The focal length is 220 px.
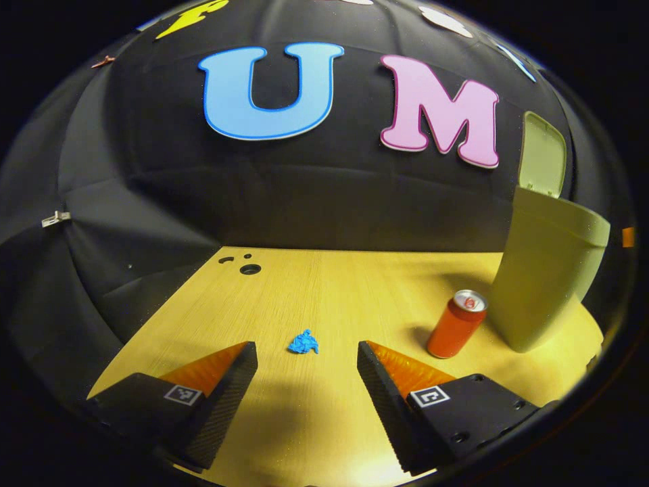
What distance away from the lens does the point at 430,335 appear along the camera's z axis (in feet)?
1.019

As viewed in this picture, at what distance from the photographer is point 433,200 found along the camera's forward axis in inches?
19.59

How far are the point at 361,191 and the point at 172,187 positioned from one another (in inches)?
19.15

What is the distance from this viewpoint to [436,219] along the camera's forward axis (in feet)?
1.744

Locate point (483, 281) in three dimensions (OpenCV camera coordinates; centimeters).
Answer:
(42.8, 10.9, 45.5)

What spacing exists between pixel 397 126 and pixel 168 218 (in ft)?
2.128

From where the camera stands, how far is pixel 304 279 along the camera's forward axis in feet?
1.564

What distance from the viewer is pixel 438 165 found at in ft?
1.446

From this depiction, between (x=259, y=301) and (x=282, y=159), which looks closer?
(x=259, y=301)

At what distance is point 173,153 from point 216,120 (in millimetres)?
150

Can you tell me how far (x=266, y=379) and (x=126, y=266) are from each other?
0.551 metres

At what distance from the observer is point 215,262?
0.530 metres

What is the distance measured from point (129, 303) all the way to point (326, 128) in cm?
75.9

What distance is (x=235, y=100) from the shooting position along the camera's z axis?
1.126 feet

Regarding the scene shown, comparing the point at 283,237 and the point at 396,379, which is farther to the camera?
the point at 283,237

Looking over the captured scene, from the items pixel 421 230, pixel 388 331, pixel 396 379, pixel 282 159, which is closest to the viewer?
pixel 396 379

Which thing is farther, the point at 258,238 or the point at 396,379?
the point at 258,238

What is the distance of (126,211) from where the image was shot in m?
0.409

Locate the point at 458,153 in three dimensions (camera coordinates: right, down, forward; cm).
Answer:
(33.4, -25.1, 41.8)

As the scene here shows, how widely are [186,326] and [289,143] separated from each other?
458 mm

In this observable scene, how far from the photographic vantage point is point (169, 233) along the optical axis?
50.7 centimetres

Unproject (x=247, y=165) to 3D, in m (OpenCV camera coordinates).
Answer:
(-0.172, -0.204, 0.442)

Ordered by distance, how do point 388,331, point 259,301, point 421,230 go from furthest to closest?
1. point 421,230
2. point 259,301
3. point 388,331
